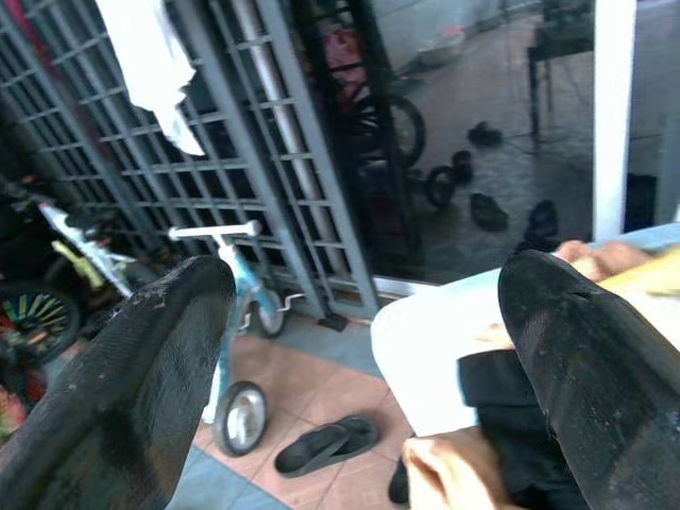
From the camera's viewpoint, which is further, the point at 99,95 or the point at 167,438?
the point at 99,95

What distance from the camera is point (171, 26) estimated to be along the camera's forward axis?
3.327 ft

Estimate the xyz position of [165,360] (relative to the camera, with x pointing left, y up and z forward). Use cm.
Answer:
(2.8, -1.6, 6.6)

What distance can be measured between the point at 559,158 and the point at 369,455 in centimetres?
75.0

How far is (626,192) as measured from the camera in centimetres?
79.7

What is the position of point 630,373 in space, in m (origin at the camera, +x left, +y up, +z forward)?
(-0.042, -0.017, 0.062)

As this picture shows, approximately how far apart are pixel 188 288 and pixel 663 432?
77mm

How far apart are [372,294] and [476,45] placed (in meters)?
0.65

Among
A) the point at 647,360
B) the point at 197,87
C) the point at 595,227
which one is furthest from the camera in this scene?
the point at 197,87

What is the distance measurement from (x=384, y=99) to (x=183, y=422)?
988mm

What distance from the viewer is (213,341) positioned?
88 millimetres

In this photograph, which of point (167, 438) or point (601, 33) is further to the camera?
point (601, 33)

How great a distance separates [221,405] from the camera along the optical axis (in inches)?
39.22

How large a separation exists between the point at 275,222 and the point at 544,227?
680 millimetres

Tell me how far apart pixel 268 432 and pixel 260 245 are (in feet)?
1.77

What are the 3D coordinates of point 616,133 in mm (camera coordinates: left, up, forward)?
(-489, 218, 755)

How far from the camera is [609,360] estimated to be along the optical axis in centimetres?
6.6

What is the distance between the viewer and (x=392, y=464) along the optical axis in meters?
0.91

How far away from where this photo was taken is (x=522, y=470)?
0.24 m

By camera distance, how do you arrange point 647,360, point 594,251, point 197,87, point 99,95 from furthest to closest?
point 99,95, point 197,87, point 594,251, point 647,360

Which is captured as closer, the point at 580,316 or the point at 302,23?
the point at 580,316

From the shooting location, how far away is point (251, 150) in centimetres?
107.7

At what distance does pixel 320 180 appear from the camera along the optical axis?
106.5cm
